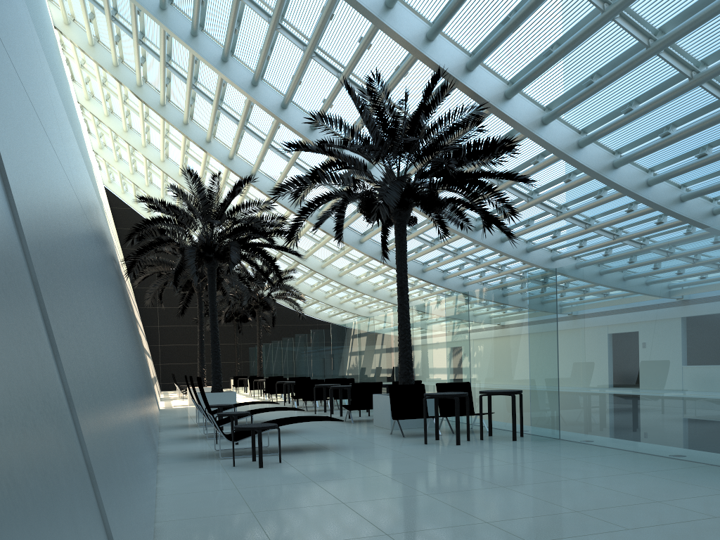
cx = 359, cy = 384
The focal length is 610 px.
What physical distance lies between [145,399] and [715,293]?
27.9 ft

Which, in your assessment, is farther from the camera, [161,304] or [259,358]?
[259,358]

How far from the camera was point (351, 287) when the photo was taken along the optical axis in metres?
30.4

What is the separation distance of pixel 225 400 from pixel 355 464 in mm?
9315

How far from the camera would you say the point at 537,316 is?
934 cm

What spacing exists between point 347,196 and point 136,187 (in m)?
29.0

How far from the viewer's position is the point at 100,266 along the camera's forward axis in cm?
760

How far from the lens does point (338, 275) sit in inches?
1189

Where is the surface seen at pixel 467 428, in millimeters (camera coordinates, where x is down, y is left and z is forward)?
(701, -1701, 9662)

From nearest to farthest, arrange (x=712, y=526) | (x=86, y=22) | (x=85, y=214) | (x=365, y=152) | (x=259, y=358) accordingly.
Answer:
1. (x=712, y=526)
2. (x=85, y=214)
3. (x=365, y=152)
4. (x=86, y=22)
5. (x=259, y=358)

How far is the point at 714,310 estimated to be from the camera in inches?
266

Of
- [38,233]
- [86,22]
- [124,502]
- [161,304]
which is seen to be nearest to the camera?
[38,233]

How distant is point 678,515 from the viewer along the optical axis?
15.7ft

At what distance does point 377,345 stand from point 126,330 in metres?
8.30

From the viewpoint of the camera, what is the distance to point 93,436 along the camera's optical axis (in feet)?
9.37

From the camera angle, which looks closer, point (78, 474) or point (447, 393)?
point (78, 474)

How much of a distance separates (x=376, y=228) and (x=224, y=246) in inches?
282

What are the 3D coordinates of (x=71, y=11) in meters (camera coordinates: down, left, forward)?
(-12.53, 9.71, 20.63)

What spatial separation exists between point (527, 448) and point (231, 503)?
15.1ft

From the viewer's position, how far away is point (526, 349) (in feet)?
33.7

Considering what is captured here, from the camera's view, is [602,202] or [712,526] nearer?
[712,526]

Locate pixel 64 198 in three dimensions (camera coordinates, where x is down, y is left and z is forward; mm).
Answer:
(-1511, 2408, 4993)

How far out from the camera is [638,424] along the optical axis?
792 cm
